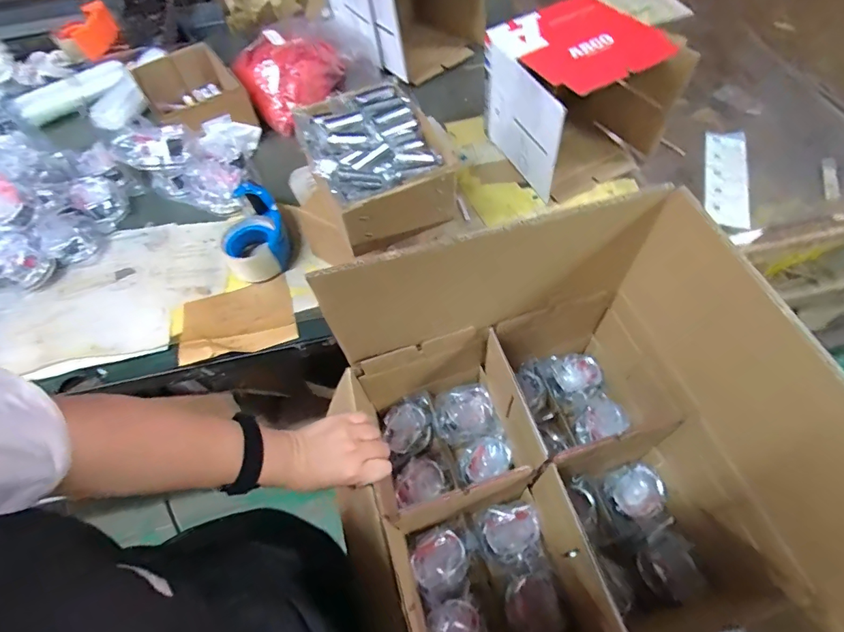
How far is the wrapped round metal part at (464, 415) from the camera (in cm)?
64.7
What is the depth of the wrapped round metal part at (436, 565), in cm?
56.0
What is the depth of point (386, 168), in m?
0.503
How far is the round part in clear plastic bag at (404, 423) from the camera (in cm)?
65.2
